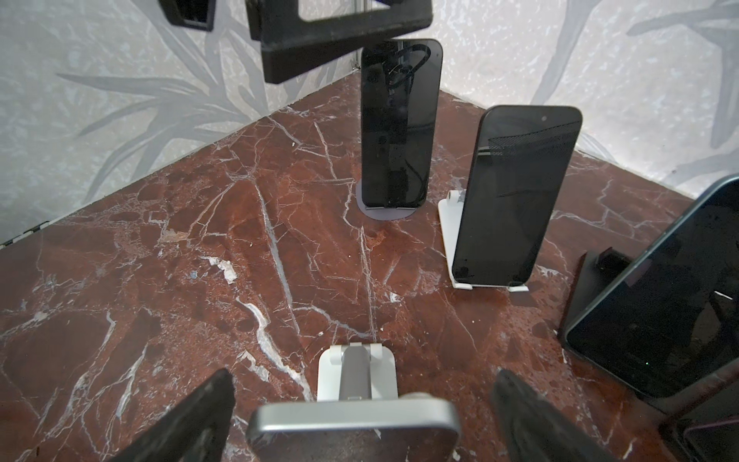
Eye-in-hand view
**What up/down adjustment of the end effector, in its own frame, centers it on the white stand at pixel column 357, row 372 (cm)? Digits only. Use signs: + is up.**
-8.2

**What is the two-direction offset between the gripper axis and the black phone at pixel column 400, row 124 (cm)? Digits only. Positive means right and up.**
4.3, 6.2

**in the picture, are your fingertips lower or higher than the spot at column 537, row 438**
Higher

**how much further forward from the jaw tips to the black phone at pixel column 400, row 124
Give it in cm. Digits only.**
20.8

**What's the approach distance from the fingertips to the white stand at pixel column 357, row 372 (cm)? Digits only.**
6.4

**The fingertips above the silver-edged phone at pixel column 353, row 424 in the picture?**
Yes

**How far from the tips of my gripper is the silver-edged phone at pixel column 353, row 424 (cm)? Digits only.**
1.6

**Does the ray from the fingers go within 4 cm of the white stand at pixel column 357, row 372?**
No

